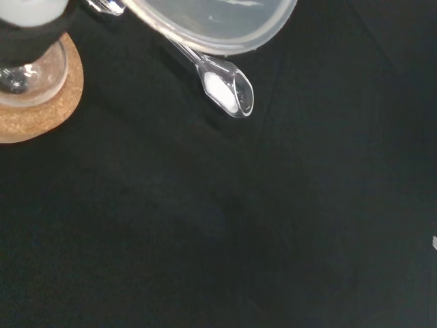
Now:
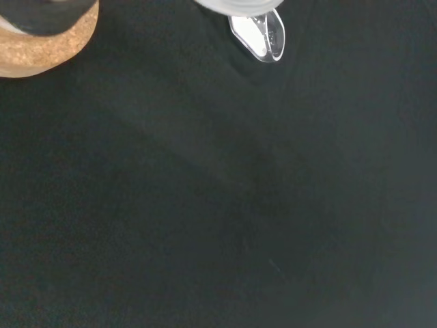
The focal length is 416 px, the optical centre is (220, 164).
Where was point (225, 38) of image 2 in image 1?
[199, 99]
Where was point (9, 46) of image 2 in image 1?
[6, 118]
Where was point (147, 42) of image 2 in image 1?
[128, 106]
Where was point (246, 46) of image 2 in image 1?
[218, 104]
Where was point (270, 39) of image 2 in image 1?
[240, 98]
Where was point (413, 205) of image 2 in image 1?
[392, 244]
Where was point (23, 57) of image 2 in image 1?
[17, 126]
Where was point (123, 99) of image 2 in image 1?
[107, 157]
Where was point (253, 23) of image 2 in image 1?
[224, 85]
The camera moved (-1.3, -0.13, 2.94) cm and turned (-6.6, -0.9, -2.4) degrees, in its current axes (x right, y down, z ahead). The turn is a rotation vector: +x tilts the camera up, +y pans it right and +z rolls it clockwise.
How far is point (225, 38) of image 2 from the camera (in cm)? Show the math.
In image 1: (199, 99)
Lens distortion: small
Without the rotation = (199, 99) rotated by (6.6, 0.9, 2.4) degrees = (209, 48)
Disparity in x = 209 - 225 = -16 px
Pixels from centre = 209 - 220 = -11 px
Depth = (focal length · move right - pixels from centre · move ahead) / disparity = (416 · (-1.3) - (-11) · 2.94) / (-16) = (-540.8 - (-32.34)) / (-16) = -508.46 / (-16) = 31.8 cm
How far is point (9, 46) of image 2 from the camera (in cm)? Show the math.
In image 1: (6, 118)
Lens distortion: small
Without the rotation = (6, 118) rotated by (6.6, 0.9, 2.4) degrees = (13, 60)
Disparity in y = 60 - 46 = 14 px
Pixels from centre = 60 - 164 = -104 px
Depth = (focal length · move down - pixels from centre · move ahead) / disparity = (416 · (-0.13) - (-104) · 2.94) / 14 = (-54.08 - (-305.76)) / 14 = 251.68 / 14 = 18.0 cm
